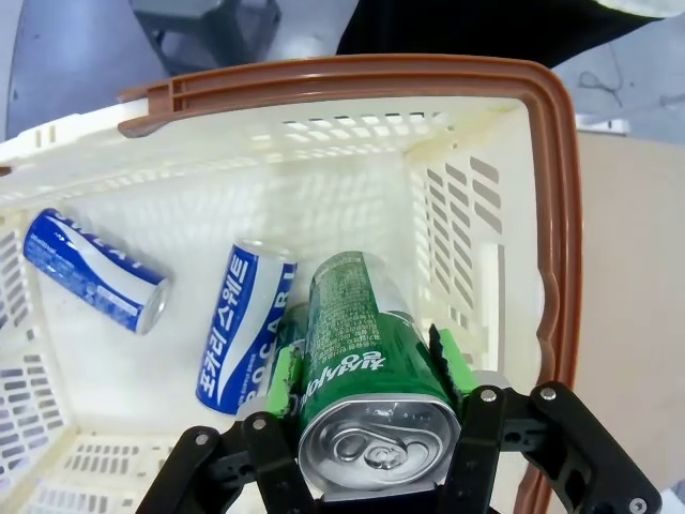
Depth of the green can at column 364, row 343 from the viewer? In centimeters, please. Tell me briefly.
Somewhere near 12.7cm.

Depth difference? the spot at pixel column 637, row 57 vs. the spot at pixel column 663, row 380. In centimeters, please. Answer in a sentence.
The spot at pixel column 637, row 57 is farther by 68.9cm.

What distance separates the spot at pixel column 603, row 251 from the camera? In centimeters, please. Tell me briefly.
34.6cm or so.

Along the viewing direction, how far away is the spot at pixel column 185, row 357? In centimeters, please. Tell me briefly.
Somewhere near 31.9cm.

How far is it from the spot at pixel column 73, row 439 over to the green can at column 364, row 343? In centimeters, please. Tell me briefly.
Around 36.2cm.

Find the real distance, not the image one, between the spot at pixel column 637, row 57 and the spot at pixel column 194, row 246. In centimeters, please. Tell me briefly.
172.1cm

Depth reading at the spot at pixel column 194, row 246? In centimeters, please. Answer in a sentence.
That's 30.5cm.

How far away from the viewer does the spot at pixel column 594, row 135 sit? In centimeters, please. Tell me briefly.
Around 32.6cm.

